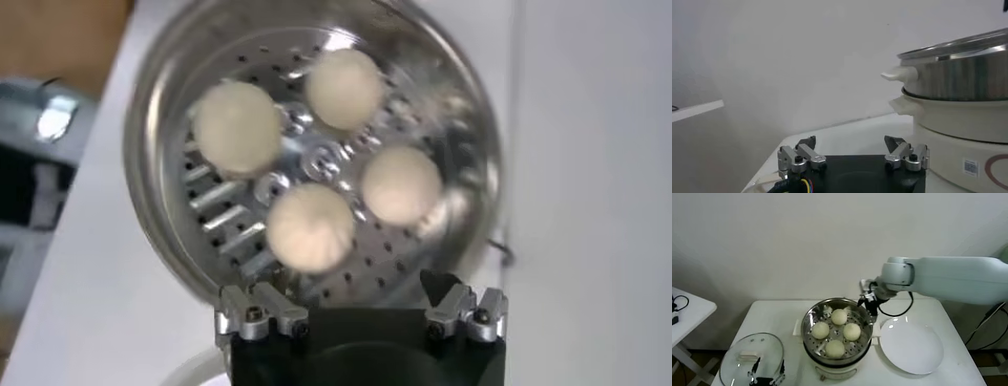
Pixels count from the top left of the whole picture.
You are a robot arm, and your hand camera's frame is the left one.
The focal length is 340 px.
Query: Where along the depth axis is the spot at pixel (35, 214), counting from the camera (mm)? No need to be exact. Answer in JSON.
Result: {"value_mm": 743}
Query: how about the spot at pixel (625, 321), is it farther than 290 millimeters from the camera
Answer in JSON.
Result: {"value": true}
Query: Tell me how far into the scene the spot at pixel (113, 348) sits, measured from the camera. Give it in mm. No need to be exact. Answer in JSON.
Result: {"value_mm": 380}
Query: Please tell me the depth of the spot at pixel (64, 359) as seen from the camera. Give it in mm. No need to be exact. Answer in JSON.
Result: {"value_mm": 369}
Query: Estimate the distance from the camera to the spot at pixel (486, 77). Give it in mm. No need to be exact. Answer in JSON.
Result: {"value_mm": 548}
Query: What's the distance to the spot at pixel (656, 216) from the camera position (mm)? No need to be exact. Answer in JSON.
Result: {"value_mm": 474}
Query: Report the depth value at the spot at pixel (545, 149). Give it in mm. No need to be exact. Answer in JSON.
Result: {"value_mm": 534}
